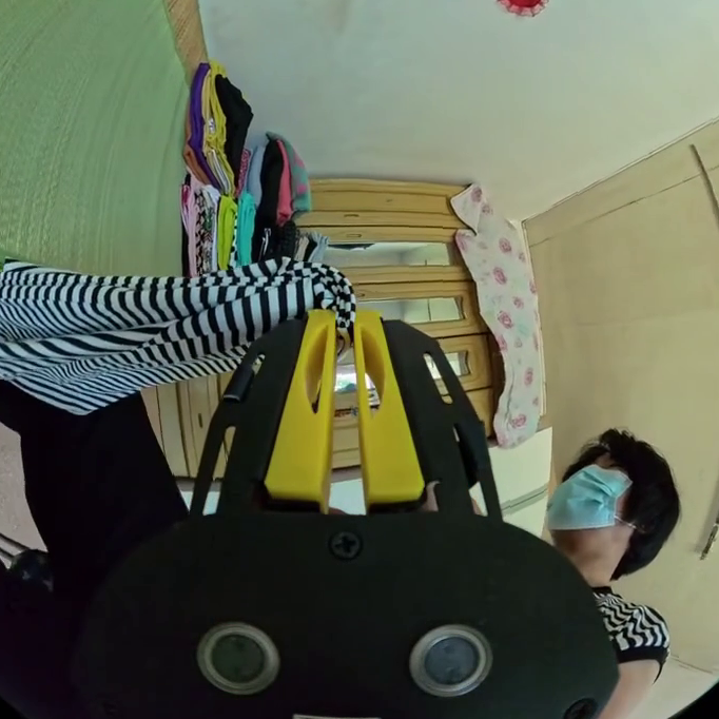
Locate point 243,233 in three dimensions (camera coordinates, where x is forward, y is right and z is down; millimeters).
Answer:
(1053, -464, -494)

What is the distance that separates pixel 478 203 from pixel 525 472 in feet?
8.179

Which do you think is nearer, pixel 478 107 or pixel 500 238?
pixel 478 107

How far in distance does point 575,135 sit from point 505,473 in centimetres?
288.8

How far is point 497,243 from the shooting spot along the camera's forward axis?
242.0 cm

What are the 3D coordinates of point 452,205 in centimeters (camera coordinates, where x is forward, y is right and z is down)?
(232.0, 84.2, -133.6)

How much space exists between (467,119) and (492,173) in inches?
30.84

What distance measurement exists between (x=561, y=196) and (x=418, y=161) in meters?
1.902

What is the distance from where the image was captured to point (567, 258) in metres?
2.717

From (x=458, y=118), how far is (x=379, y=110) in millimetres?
567

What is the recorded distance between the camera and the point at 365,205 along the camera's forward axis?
2.208m

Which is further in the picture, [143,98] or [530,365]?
[530,365]

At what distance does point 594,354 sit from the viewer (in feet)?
8.122

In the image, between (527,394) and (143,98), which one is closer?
(143,98)

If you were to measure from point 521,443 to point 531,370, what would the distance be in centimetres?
63.0

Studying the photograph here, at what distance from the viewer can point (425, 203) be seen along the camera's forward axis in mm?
2319

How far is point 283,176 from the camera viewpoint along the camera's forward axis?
1.617 meters

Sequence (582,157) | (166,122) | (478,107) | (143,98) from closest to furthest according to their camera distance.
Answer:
(143,98), (166,122), (478,107), (582,157)

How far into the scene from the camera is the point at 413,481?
0.069 meters

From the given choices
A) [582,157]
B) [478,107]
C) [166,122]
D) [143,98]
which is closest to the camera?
[143,98]

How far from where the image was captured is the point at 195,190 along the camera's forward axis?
36.61 inches

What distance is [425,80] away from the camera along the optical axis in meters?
1.212

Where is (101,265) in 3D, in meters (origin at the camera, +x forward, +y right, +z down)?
(0.447, -0.531, -0.178)
